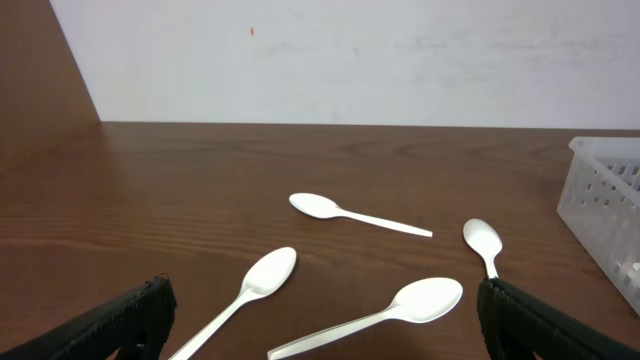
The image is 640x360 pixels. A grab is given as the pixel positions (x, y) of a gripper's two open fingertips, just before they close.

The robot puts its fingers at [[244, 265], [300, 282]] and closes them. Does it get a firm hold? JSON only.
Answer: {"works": true}

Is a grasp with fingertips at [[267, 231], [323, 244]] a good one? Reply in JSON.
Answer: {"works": false, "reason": "misses"}

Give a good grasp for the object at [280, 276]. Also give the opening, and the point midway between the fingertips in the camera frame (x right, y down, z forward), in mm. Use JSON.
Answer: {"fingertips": [[248, 267], [293, 283]], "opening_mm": 50, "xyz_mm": [-50, 90, 309]}

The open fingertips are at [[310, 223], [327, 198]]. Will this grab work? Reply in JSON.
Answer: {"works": true}

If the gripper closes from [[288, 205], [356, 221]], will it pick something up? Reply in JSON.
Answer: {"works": false, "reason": "slips"}

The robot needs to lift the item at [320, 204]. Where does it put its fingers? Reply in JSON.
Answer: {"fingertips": [[296, 224], [322, 193]]}

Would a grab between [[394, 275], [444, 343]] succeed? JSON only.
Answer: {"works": true}

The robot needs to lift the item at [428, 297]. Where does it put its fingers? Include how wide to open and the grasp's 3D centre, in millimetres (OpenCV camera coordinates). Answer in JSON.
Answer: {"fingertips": [[397, 282], [437, 334]], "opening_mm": 56, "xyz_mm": [80, 107, 275]}

